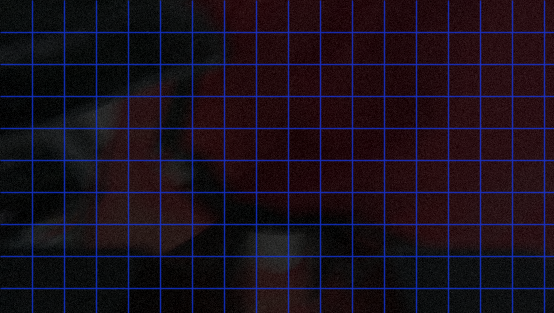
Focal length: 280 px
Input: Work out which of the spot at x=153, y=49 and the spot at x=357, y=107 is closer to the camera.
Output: The spot at x=153, y=49
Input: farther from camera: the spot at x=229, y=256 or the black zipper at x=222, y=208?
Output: The black zipper at x=222, y=208
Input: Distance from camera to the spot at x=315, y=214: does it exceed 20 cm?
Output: No
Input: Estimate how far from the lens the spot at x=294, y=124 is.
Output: 11.1 cm
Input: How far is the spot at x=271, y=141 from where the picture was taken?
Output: 11.2 cm
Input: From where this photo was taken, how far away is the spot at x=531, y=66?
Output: 11.1 cm
